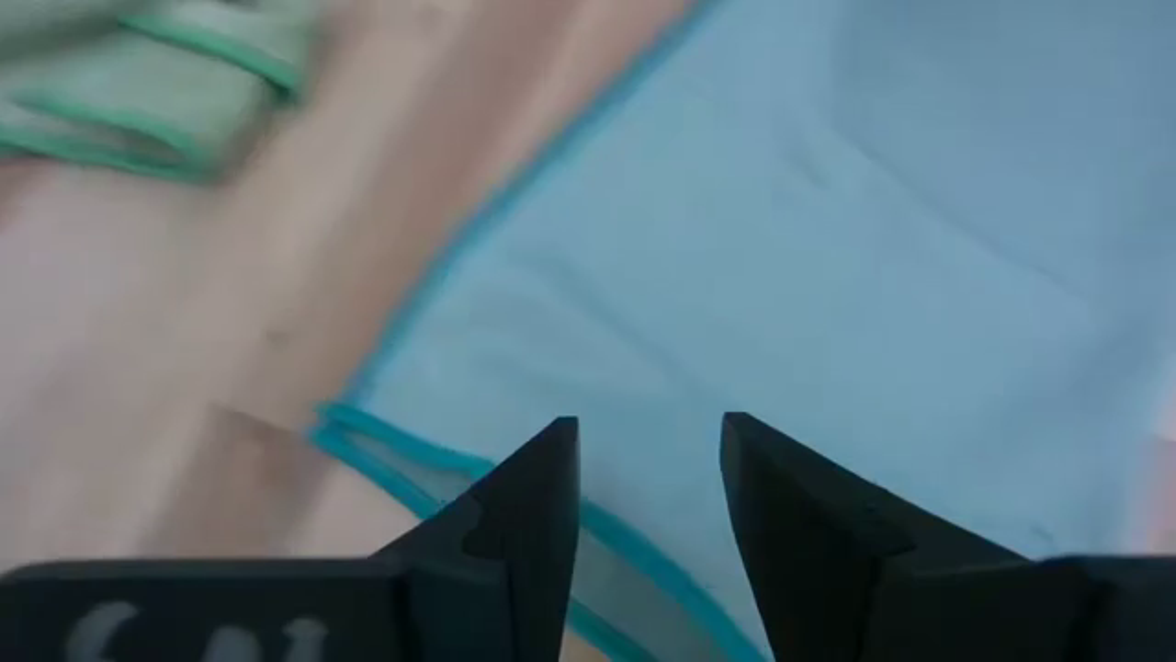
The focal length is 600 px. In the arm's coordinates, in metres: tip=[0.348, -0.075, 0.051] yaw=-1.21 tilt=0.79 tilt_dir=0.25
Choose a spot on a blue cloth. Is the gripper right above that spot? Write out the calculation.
Blue cloth: pixel (835, 239)
Spot straight below the gripper: (609, 498)
Gap right in the picture: about 0.077 m
Gap up in the picture: about 0.085 m
Picture right, in the arm's axes = (cos(yaw), sin(yaw)) = (cos(-1.21), sin(-1.21)) = (0.353, -0.936)
Picture up, in the arm's axes = (-sin(yaw), cos(yaw)) = (0.936, 0.353)
Move = gap right * picture right + gap up * picture up = 0.077 * (0.353, -0.936) + 0.085 * (0.936, 0.353) = (0.107, -0.042) m
Target = tip + move = (0.348, -0.075) + (0.107, -0.042) = (0.455, -0.117) m
Length of the move = sqrt(0.107^2 + (-0.042)^2) = 0.115 m
Lined up (within 0.02 m)? 0.115 >= 0.02, so no
